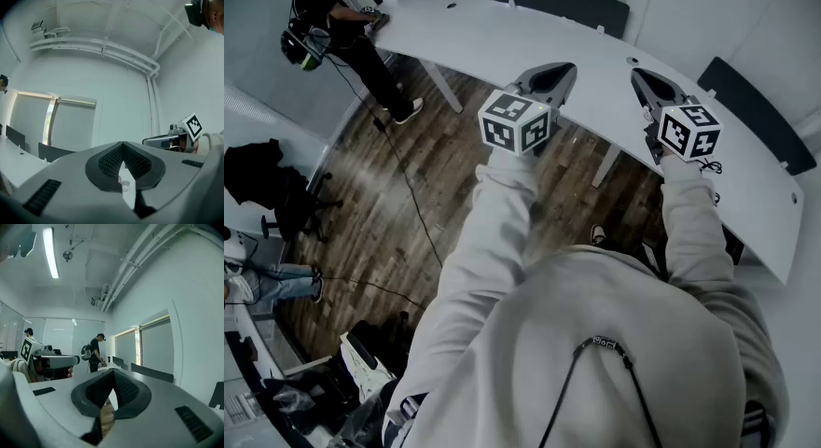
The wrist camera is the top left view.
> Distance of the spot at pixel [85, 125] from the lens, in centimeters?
106.7 cm.
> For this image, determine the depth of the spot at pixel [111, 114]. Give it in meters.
1.050 m.
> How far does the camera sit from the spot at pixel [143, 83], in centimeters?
151.1 cm.
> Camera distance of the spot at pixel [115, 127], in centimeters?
100.0 cm.
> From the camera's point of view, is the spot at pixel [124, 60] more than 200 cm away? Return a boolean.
False
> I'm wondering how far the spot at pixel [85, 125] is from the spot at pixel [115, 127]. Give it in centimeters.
49.7 cm.
